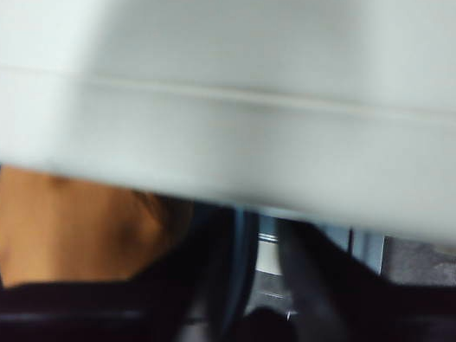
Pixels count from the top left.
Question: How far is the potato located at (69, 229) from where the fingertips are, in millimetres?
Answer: 58 millimeters.

